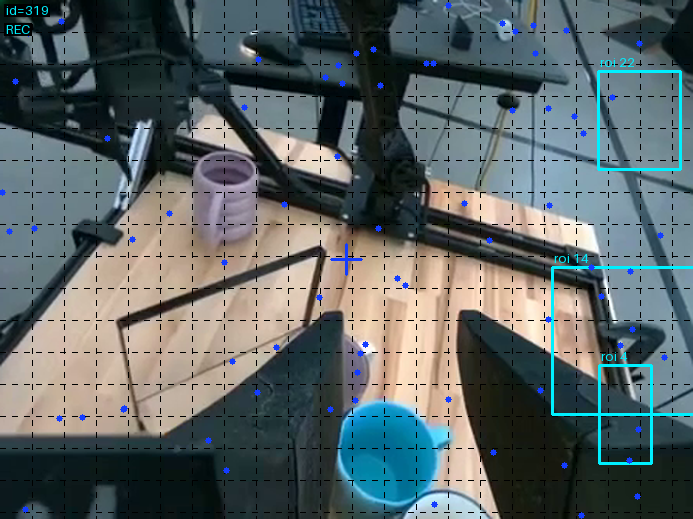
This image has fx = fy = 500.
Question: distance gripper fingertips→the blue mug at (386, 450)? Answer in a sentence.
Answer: The gap is 0.396 meters.

